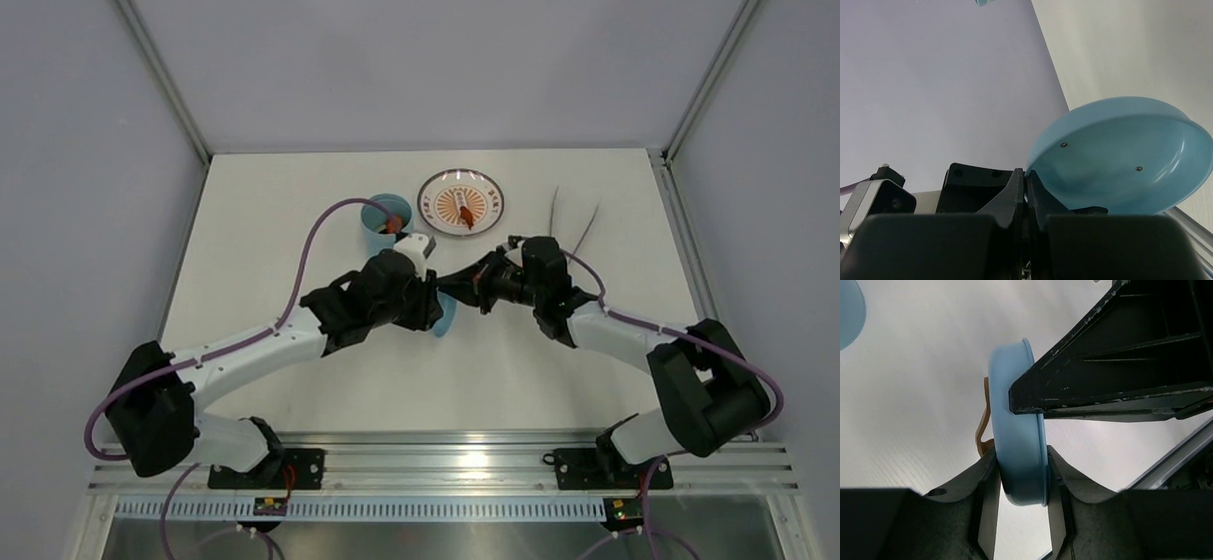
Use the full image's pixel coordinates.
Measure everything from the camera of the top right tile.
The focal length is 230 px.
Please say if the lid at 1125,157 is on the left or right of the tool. Right for the lid at 1125,157.
